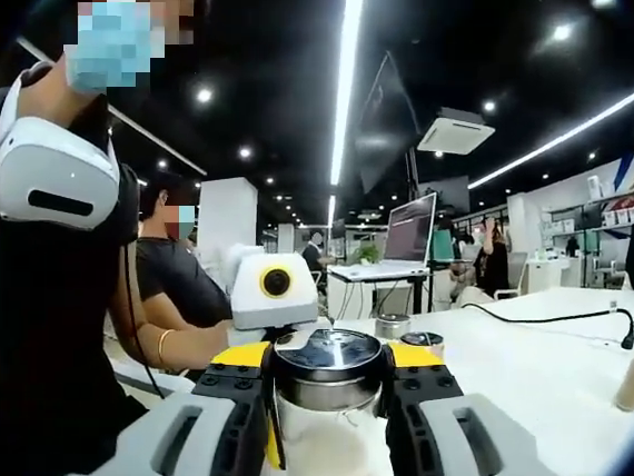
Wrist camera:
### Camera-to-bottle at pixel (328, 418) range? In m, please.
0.08 m

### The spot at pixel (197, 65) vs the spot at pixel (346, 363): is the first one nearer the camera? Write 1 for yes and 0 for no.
0

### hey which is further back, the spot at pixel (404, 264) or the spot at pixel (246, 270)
the spot at pixel (404, 264)

